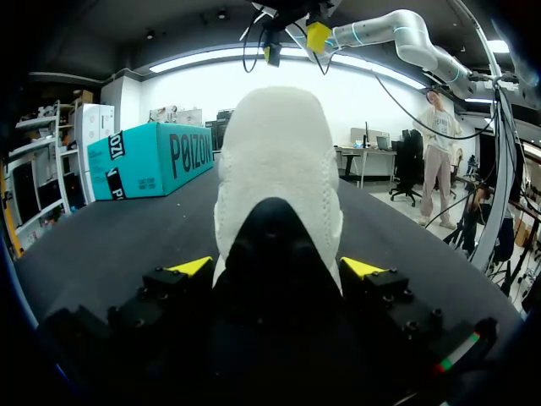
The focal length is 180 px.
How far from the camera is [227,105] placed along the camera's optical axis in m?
2.737

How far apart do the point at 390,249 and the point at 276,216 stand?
0.475ft

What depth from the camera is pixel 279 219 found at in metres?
0.069

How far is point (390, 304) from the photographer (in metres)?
0.051

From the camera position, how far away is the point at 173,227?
200 mm

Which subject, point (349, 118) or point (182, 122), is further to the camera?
point (349, 118)

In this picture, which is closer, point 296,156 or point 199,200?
point 296,156

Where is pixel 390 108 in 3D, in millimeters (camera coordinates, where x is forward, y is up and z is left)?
(2831, 1925, -2475)

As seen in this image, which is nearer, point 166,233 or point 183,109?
point 166,233

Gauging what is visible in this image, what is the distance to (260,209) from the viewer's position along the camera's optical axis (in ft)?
0.234

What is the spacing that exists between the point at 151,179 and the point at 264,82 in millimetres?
3072

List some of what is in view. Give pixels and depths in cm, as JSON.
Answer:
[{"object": "shoe", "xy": [278, 161], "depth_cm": 7.6}]

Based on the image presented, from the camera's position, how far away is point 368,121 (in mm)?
2939

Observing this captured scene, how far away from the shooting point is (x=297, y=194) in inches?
2.94

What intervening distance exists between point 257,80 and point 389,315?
10.976 ft

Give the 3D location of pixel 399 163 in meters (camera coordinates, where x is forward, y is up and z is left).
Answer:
(2.037, 0.505, -1.783)

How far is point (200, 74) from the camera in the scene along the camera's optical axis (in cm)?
248.4

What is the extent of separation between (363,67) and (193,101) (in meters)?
3.265
